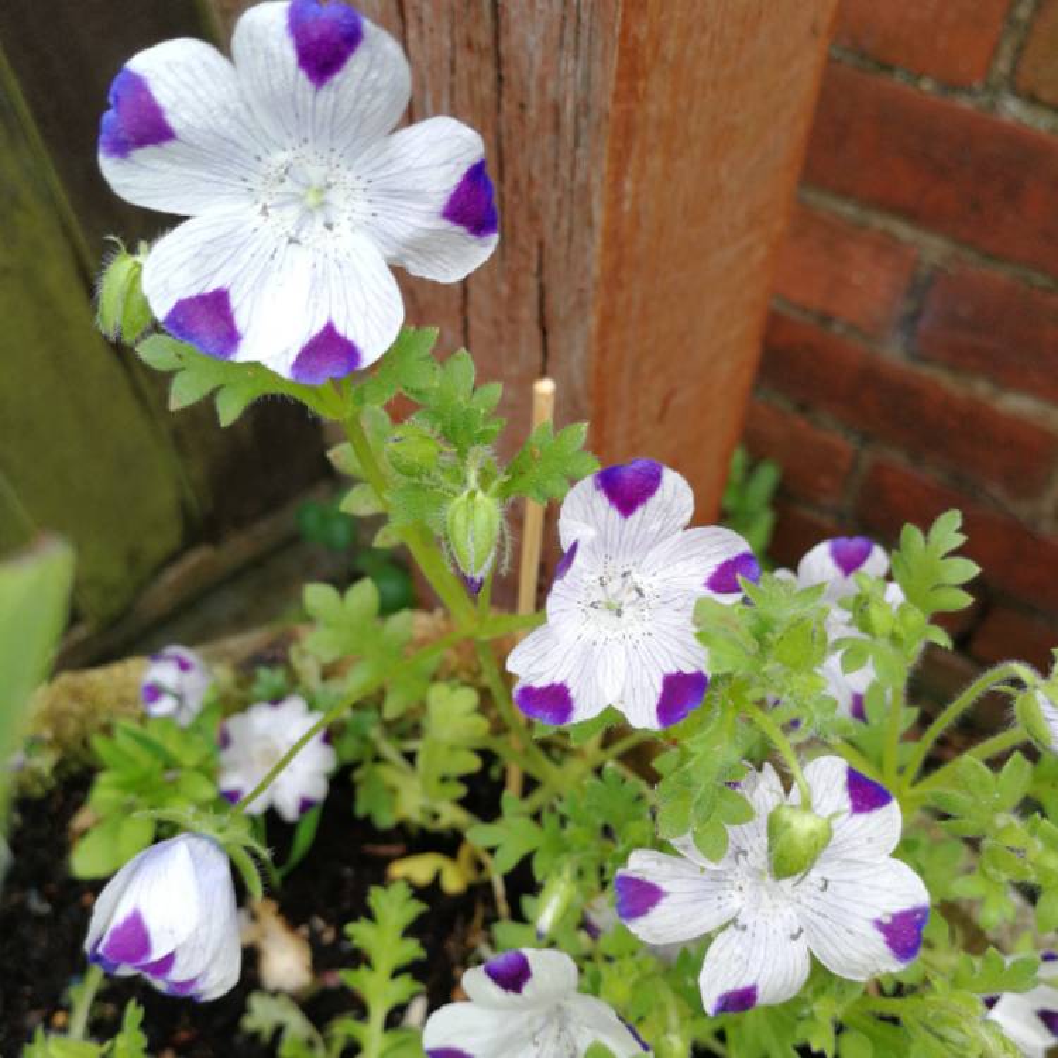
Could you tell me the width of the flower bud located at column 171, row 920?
~2.2 centimetres.
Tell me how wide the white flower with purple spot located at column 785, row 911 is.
~3.8 centimetres.
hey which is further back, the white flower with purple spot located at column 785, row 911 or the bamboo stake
The bamboo stake.
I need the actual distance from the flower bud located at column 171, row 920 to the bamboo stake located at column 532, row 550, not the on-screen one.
~8.8 centimetres.
